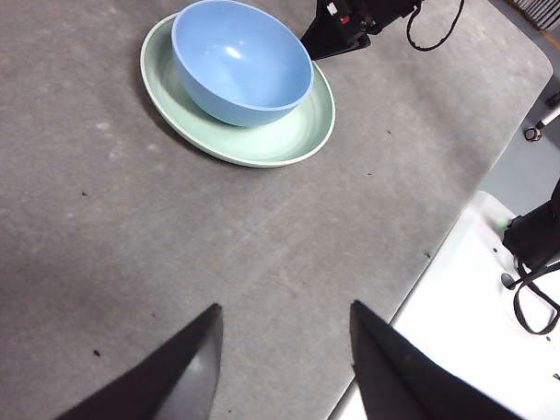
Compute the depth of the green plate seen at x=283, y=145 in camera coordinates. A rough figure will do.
The green plate seen at x=283, y=145 sits about 43 centimetres away.
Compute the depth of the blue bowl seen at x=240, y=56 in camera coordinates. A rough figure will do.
The blue bowl seen at x=240, y=56 sits about 45 centimetres away.
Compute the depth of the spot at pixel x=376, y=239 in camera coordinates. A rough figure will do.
The spot at pixel x=376, y=239 sits about 42 centimetres away.
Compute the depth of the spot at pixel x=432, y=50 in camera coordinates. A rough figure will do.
The spot at pixel x=432, y=50 sits about 65 centimetres away.
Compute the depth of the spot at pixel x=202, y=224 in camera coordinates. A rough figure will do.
The spot at pixel x=202, y=224 sits about 36 centimetres away.
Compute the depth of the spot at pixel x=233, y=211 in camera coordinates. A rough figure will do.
The spot at pixel x=233, y=211 sits about 37 centimetres away.
